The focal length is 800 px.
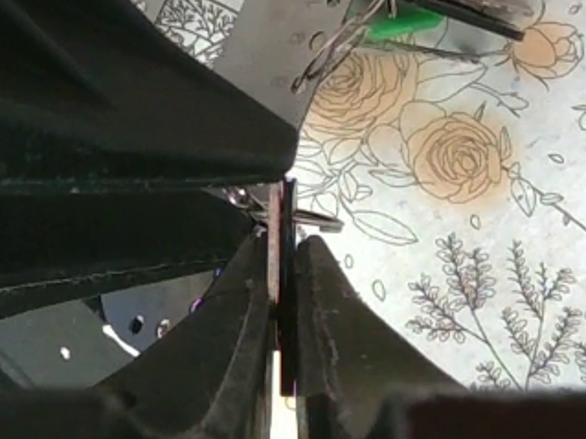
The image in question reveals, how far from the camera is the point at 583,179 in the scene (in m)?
0.228

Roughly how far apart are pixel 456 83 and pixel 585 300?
0.251ft

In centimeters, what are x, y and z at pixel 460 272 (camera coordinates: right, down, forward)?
(5.1, 1.6, 24.4)

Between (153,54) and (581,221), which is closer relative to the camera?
(153,54)

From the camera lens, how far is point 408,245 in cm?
24.3

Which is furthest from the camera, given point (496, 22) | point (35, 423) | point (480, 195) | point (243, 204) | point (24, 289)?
point (480, 195)

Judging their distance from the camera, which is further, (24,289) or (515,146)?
(515,146)

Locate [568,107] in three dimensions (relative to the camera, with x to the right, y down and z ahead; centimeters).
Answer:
(7.7, -3.2, 22.2)

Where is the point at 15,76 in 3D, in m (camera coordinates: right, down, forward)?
(-0.038, -0.020, 0.107)

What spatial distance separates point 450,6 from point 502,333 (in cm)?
10.2

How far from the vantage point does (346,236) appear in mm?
246

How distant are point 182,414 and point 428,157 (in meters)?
0.172

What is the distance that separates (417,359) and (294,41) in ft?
0.254

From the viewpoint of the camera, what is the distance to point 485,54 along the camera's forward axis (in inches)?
8.67

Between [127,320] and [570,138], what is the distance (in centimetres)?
15.0

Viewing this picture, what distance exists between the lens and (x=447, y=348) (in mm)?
253

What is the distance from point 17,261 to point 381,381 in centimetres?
6.4

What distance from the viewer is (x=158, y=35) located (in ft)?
0.429

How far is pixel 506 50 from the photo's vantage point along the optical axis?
21.9cm

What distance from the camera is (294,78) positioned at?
0.146m

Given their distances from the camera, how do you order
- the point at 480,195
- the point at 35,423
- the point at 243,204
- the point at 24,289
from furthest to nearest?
the point at 480,195, the point at 243,204, the point at 24,289, the point at 35,423

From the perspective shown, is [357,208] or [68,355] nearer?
[357,208]

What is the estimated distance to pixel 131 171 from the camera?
11.2 centimetres
